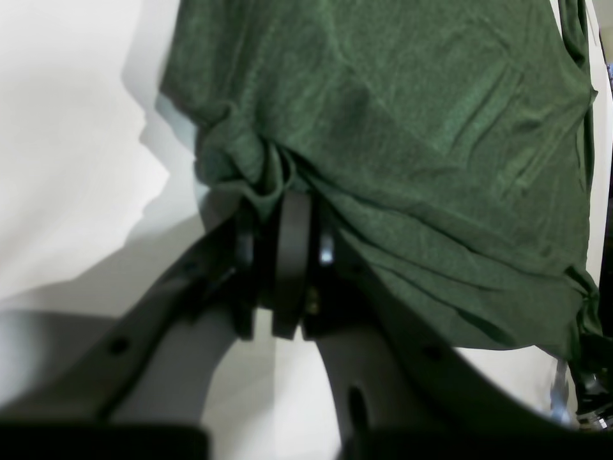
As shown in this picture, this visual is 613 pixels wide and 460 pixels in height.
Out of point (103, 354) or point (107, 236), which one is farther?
point (107, 236)

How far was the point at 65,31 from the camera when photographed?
0.287 ft

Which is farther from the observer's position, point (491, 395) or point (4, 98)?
point (4, 98)

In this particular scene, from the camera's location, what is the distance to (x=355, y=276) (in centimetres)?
8.6

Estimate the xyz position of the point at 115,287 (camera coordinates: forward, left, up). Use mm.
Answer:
(99, 57, -17)

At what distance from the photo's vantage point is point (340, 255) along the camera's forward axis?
0.09 metres

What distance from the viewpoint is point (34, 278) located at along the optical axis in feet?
0.28

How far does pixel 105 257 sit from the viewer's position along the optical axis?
0.10 meters

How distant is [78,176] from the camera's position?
9.1 centimetres

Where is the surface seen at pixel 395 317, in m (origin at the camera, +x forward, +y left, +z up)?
(0.074, -0.018, -0.018)

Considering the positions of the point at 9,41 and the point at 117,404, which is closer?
the point at 117,404

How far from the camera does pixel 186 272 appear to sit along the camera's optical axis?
3.20 inches

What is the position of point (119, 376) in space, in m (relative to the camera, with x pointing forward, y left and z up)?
(0.054, 0.030, -0.024)

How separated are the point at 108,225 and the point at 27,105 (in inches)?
1.41

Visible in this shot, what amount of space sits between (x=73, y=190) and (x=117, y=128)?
22mm

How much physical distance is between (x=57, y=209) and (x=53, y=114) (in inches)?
0.98

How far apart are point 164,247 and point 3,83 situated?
0.191 ft

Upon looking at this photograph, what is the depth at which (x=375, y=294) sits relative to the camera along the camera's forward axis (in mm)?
79

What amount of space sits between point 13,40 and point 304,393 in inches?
6.14

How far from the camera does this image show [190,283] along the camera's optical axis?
0.256 feet

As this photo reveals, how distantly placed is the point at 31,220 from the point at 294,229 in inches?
2.71
